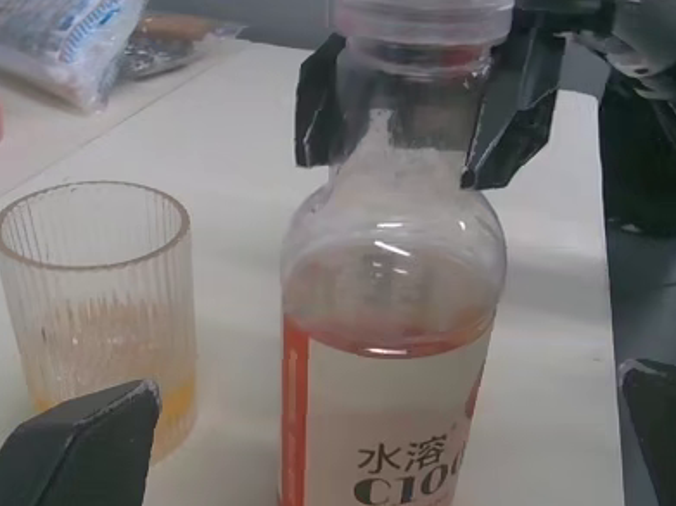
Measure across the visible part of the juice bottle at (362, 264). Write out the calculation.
True span ≈ 5.9 cm
Edge pixels: (282, 262), (503, 269)
Span in pixels = √((503 - 282)² + (269 - 262)²) = 221 px
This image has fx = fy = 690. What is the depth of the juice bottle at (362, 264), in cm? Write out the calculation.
Depth = focal length × true span / span in pixels = 690 × 5.9 / 221 = 18.4 cm
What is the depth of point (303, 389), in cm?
19.4
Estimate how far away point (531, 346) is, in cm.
35.4
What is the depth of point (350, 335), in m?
0.179
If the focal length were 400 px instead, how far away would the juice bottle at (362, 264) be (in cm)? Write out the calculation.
Depth = focal length × true span / span in pixels = 400 × 5.9 / 221 = 10.7 cm
